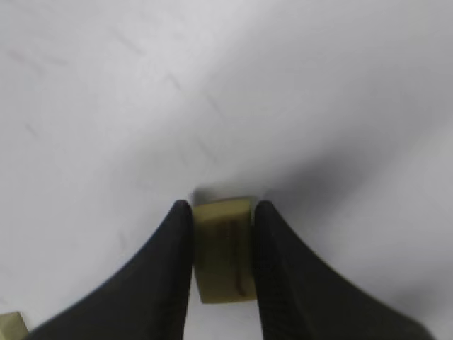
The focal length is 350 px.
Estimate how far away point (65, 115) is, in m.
0.120
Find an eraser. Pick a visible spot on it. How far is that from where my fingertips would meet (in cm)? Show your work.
Where the fingertips would meet: at (224, 230), depth ≈ 12.1 cm
Eraser: at (224, 248), depth ≈ 11.5 cm
Ahead = object depth - fingertip depth = 11.5 - 12.1 = -0.6 cm
Right of the fingertips ≈ 0.0 cm
Down from the fingertips ≈ 0.5 cm
Total distance = √(ahead² + right² + down²) = √((-0.6)² + 0.0² + 0.5²) = 0.8 cm
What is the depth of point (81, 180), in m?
0.128
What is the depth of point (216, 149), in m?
0.122
